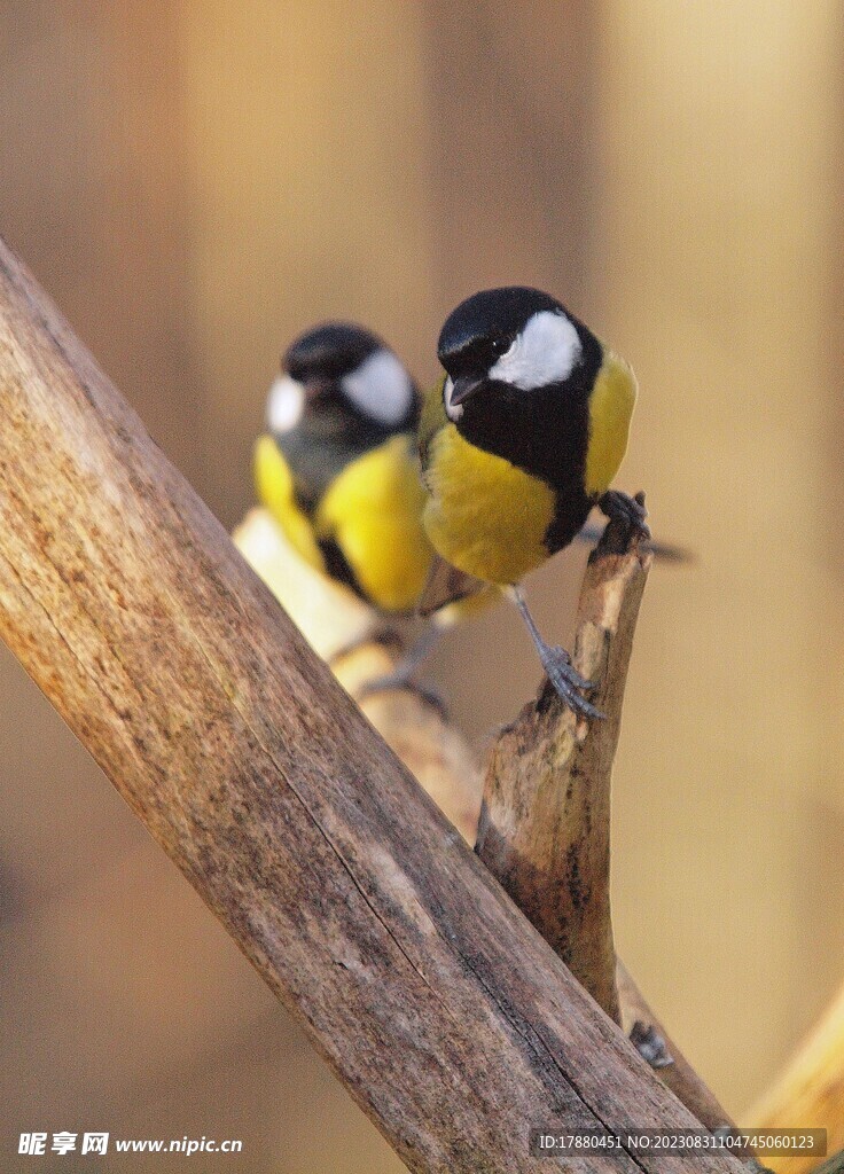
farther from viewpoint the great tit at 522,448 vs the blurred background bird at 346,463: the blurred background bird
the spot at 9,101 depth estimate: 51 cm
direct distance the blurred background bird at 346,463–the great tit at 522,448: 14 cm
